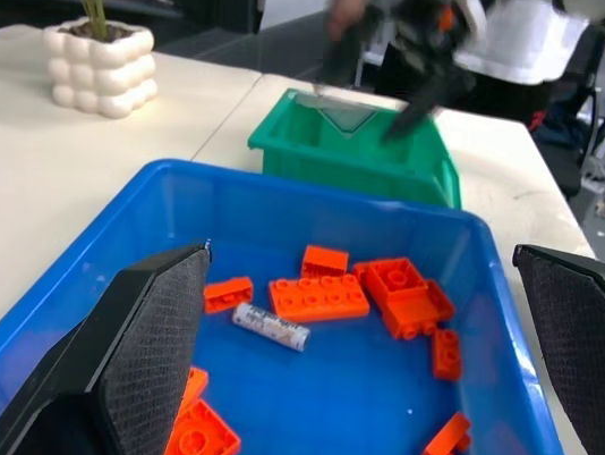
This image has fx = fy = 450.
<question>what depth is pixel [288, 252] at
In meters, please. Number only.</question>
<answer>0.332</answer>
<question>Is the gap between the camera and the battery at [270, 327] smaller than 0.2 m? (yes/no)</question>
<answer>no</answer>
<question>Could you check which is nearer to the camera, pixel [550, 199] or pixel [533, 55]?</question>
<answer>pixel [550, 199]</answer>
<question>the camera and pixel [16, 353] less than 0.1 m apart? (yes/no)</question>
<answer>no</answer>
<question>Which is further off, pixel [589, 422] or pixel [165, 149]?</question>
<answer>pixel [165, 149]</answer>
<question>How long would a straight line from pixel [239, 243] to pixel [589, 422] be? In meters, please. Number only.</question>
<answer>0.280</answer>
<question>What distance separates pixel [239, 243] from the camera? In meters, please. Number only.</question>
<answer>0.335</answer>
